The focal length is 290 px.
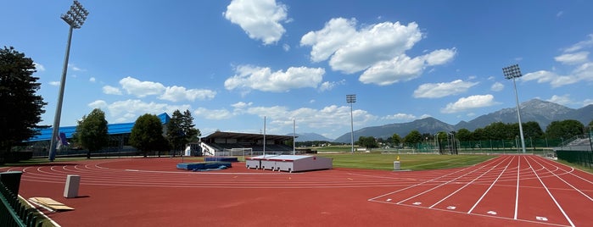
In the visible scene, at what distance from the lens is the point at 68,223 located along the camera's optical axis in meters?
8.51

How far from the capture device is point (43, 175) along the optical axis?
2269 centimetres

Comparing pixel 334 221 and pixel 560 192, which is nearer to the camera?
pixel 334 221

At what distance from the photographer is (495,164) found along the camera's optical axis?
35500mm

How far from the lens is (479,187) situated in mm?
16453

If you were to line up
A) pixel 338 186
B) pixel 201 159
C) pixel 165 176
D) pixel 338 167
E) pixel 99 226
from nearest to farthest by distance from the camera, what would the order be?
pixel 99 226, pixel 338 186, pixel 165 176, pixel 338 167, pixel 201 159

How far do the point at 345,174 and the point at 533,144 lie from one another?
7639 centimetres

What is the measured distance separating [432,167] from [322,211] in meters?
25.7

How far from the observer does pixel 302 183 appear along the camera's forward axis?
754 inches

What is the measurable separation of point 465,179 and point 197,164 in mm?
24460

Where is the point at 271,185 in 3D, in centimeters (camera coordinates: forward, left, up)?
(1828, 158, -460)

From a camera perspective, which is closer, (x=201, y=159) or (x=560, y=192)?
(x=560, y=192)

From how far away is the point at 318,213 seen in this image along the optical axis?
1013cm

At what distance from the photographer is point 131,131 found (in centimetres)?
7856

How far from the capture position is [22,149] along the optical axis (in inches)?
2879

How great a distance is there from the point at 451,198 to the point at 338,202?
17.7ft

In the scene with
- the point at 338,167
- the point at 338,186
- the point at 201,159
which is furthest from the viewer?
the point at 201,159

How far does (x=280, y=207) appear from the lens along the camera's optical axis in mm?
11156

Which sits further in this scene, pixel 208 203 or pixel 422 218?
pixel 208 203

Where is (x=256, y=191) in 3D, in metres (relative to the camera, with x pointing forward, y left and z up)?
(15.56, 2.18, -4.24)

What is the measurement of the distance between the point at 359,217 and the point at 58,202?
11970mm

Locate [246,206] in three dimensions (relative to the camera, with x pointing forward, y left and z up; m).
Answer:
(11.38, 2.00, -3.71)

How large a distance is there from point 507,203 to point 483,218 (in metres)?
3.51
